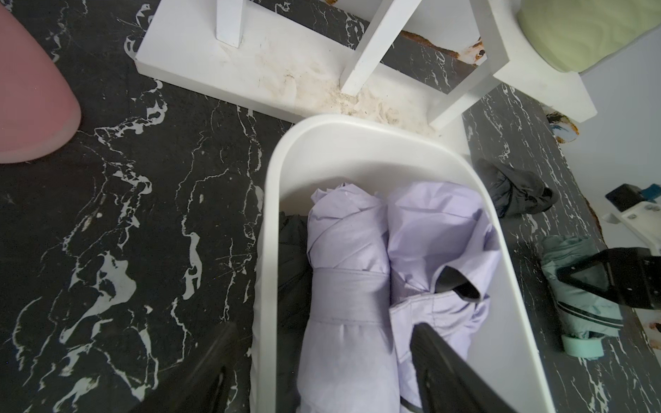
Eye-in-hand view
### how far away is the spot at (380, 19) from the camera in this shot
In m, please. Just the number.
0.240

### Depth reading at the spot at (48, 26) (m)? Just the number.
0.206

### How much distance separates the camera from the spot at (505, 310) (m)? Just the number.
0.153

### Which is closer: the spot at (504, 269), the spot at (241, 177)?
spot at (504, 269)

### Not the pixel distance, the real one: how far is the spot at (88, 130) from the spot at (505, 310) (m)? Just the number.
0.345

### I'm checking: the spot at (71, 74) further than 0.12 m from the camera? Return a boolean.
True

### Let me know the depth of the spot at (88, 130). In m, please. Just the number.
0.196

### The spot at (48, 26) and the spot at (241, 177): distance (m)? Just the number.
0.213

